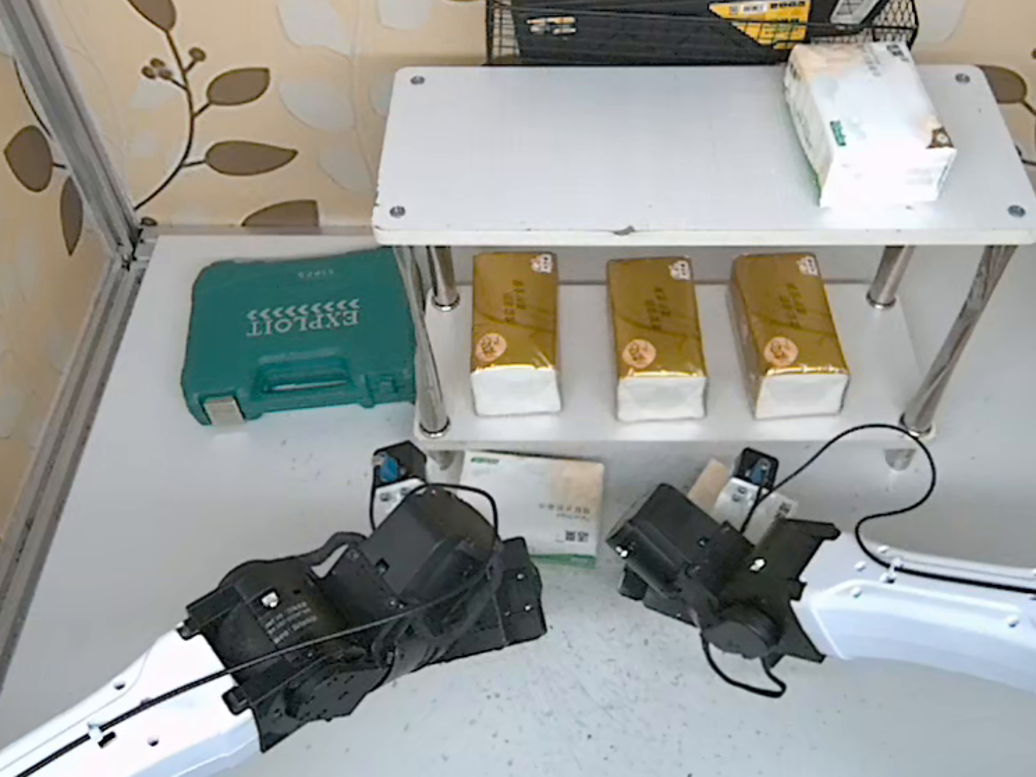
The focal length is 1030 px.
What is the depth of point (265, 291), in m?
1.120
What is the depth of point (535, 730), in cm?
86.7
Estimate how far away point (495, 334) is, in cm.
95.7
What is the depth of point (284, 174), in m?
1.197
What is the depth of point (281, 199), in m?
1.219
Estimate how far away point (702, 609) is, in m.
0.702
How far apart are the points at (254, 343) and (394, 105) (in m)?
0.345
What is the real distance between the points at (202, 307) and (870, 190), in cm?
70.3
